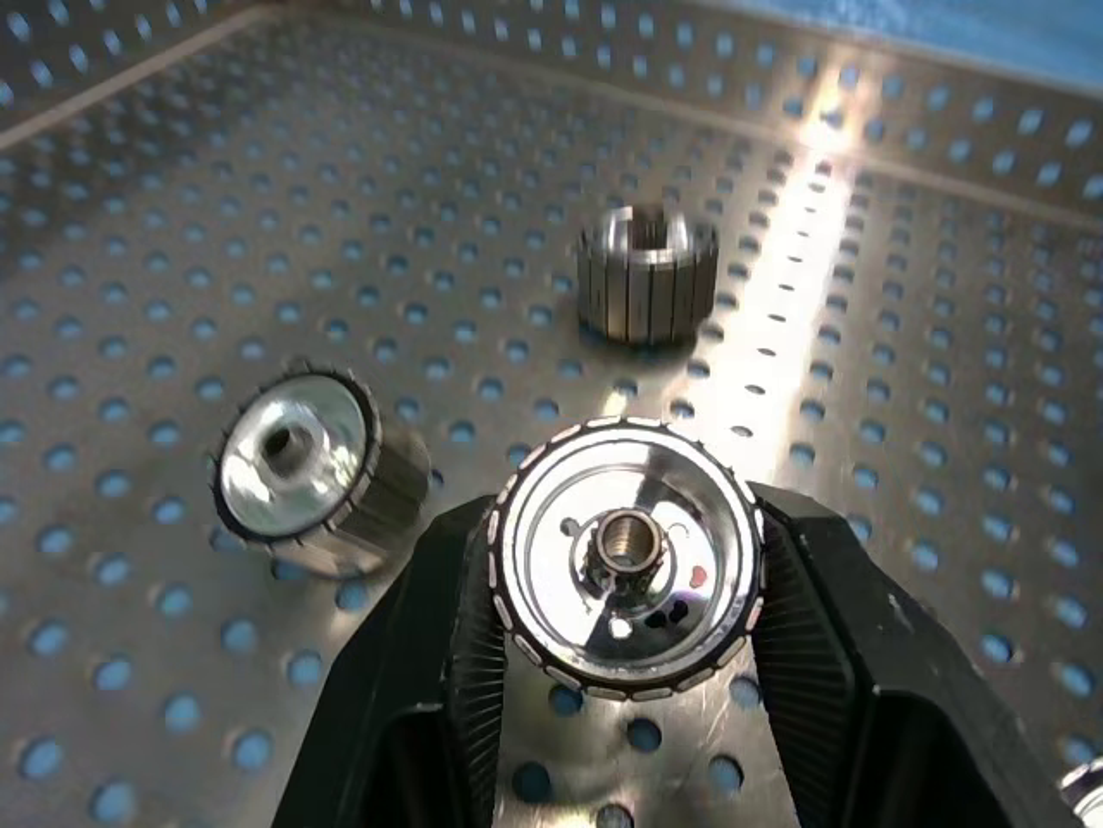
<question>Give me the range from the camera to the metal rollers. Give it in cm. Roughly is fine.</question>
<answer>10 cm.</answer>
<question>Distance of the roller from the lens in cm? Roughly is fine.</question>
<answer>13 cm.</answer>
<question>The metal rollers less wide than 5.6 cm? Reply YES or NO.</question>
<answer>YES.</answer>
